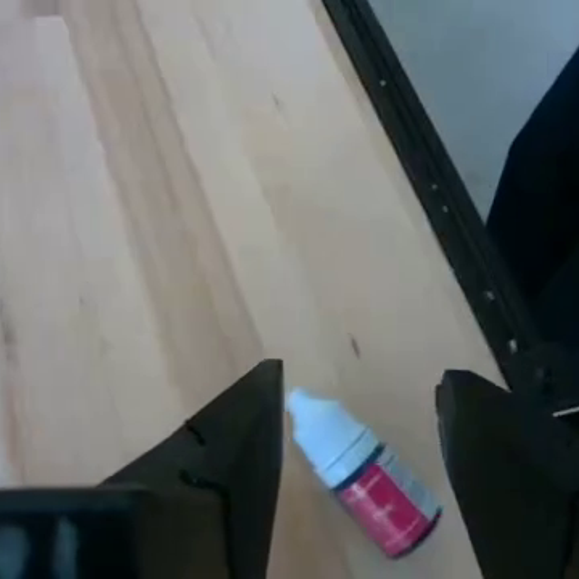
**Question:** how much to nudge the hand left or right for the small bottle
Answer in mm. No need to be exact. Use a full sentence.
**Answer:** The lateral offset of the small bottle from the gripper fingertips is 7 millimetres right.

**Question:** Quick one: in the hand's frame, is the small bottle up or down from the tool line, and how far? Answer in mm. No need to be exact. Use a full sentence.
**Answer:** Aligning the fingers with the small bottle, as seen in the wrist camera, takes a vertical move of 37 millimetres down.

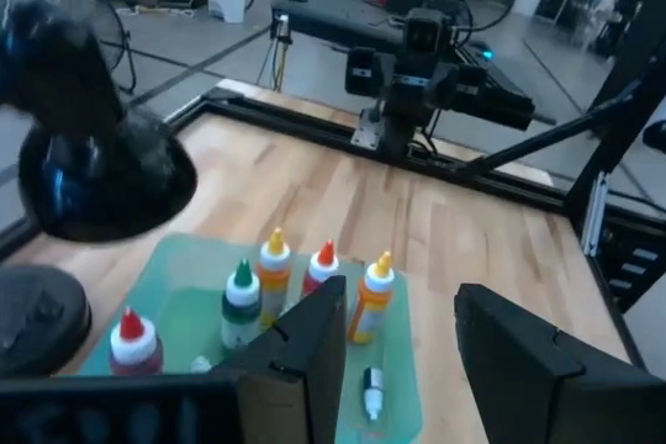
**Question:** how much to nudge the hand left or right for the translucent teal tray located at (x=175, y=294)
Answer in mm. No need to be exact. Use a full sentence.
**Answer:** The lateral offset of the translucent teal tray from the gripper fingertips is 218 millimetres left.

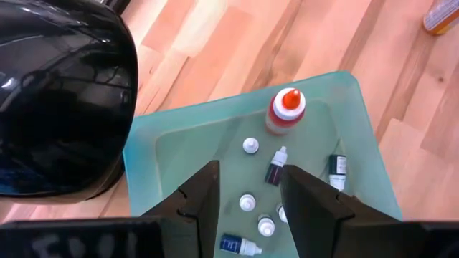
**Question:** how much to nudge the hand left or right for the small bottle located at (x=287, y=104)
Answer in mm. No need to be exact. Use a full sentence.
**Answer:** The lateral offset of the small bottle located at (x=287, y=104) from the gripper fingertips is 39 millimetres right.

